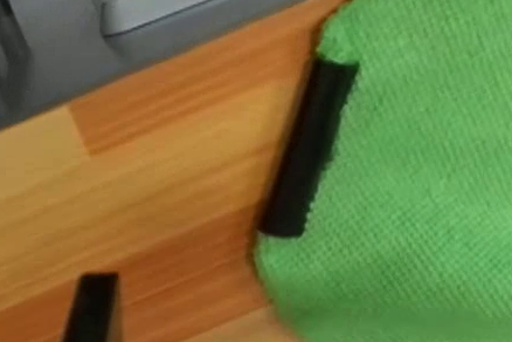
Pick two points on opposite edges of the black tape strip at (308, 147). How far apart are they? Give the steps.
True span ≈ 5.1 cm
Edges: (279, 236), (336, 63)
Apparent span = √((336 - 279)² + (236 - 63)²) = 182 px
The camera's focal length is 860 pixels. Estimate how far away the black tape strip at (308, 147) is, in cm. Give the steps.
Depth = focal length · true span / apparent span = 860 · 5.1 / 182 = 24.1 cm
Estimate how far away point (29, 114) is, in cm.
24.3
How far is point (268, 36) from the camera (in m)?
0.238
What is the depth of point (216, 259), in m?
0.257
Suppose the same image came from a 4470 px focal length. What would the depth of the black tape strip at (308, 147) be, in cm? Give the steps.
Depth = focal length · true span / apparent span = 4470 · 5.1 / 182 = 125.3 cm
